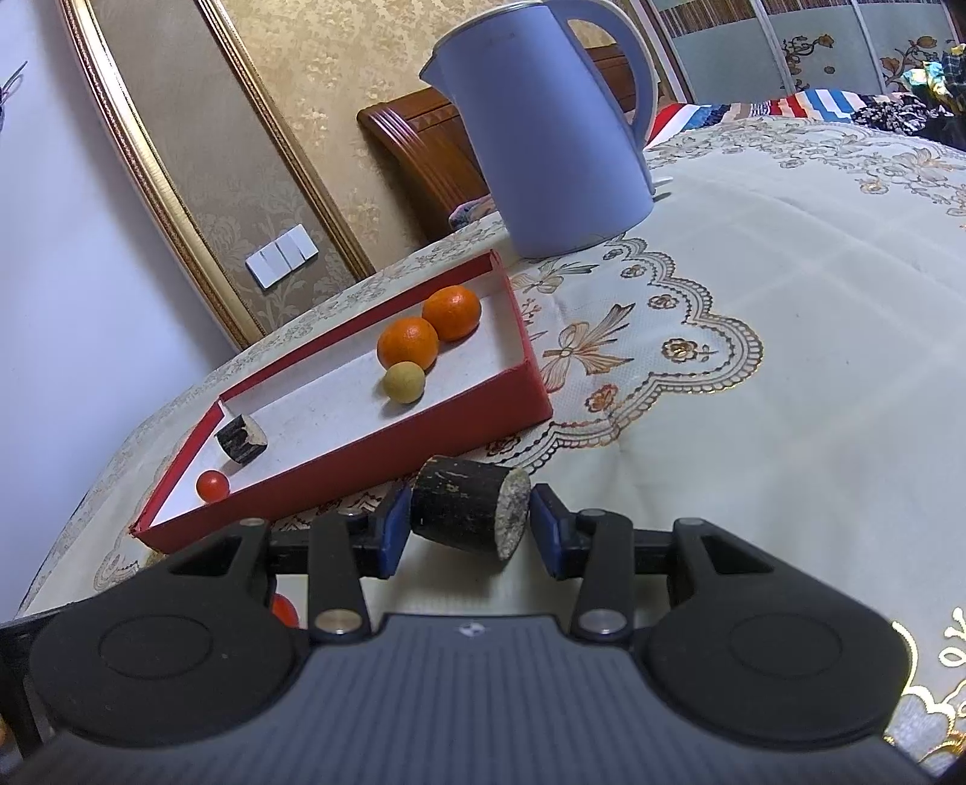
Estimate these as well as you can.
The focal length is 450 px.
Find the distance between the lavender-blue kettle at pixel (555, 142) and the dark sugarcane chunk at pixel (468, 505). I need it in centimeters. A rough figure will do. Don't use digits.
thirty-three centimetres
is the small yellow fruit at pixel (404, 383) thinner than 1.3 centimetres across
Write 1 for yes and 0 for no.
0
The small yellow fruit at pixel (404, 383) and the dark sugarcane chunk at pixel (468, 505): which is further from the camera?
the small yellow fruit
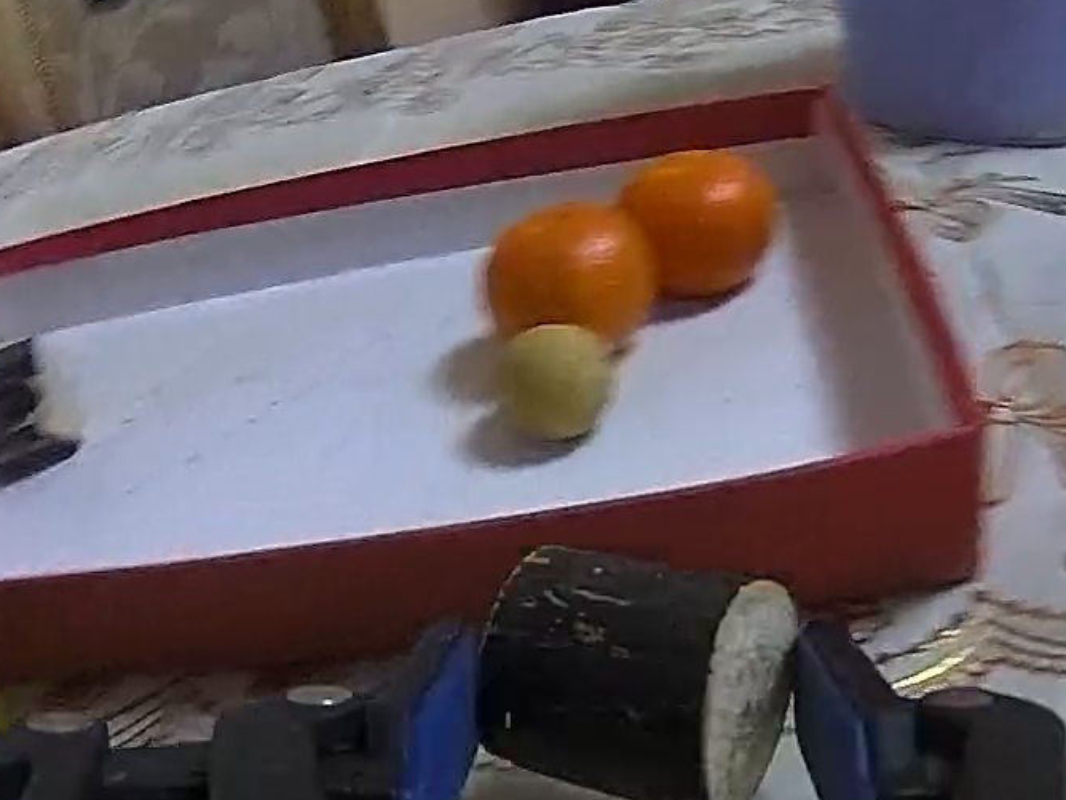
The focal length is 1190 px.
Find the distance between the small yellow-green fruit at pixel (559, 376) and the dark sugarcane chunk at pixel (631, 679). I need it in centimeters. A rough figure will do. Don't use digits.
fourteen centimetres
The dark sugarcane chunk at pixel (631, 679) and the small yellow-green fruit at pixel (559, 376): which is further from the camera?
the small yellow-green fruit
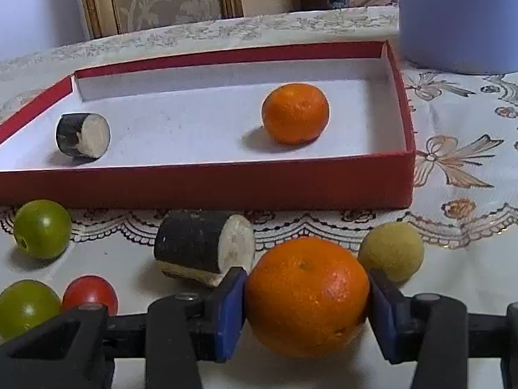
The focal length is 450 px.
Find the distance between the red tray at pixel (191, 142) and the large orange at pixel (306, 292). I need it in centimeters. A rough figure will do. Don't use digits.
twenty-two centimetres
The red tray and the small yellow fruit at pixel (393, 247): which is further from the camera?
the red tray
